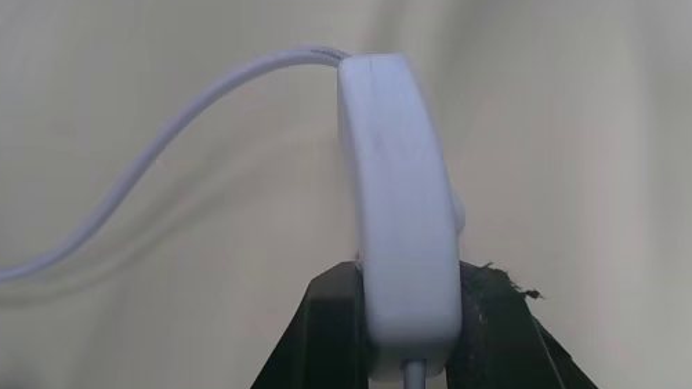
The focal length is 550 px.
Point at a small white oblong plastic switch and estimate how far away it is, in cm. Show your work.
Location: (408, 218)
Endpoints: (359, 220), (459, 207)
Apparent size = sqrt((459 - 359)**2 + (220 - 207)**2) = 101 px
Real size ~ 1.5 cm
Depth = focal length * real size / apparent size = 550 * 1.5 / 101 = 8.2 cm
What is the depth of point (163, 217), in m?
0.17
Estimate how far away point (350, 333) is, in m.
0.07
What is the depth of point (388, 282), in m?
0.07
